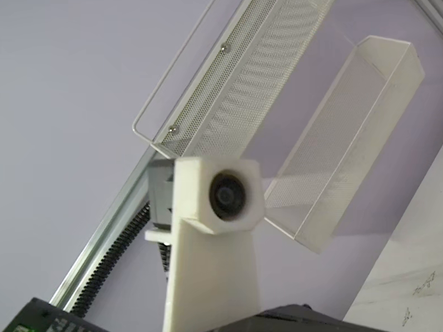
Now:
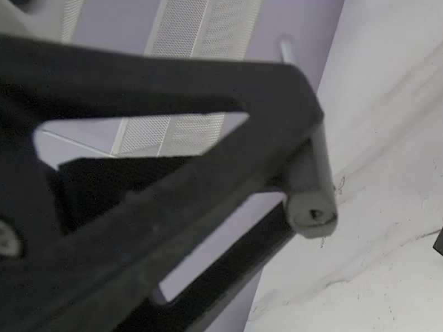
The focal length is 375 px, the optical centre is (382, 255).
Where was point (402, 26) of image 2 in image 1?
out of view
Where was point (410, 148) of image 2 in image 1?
out of view
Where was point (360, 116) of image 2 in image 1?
out of view
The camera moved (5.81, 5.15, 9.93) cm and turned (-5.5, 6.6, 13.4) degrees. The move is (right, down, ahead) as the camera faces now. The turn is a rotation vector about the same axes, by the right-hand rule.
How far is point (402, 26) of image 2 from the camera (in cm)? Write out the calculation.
Same point in image 1: out of view, so can't triangulate
Estimated depth ≈ 44.4 cm
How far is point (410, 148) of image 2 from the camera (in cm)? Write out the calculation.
Same point in image 1: out of view, so can't triangulate
Estimated depth ≈ 36.9 cm
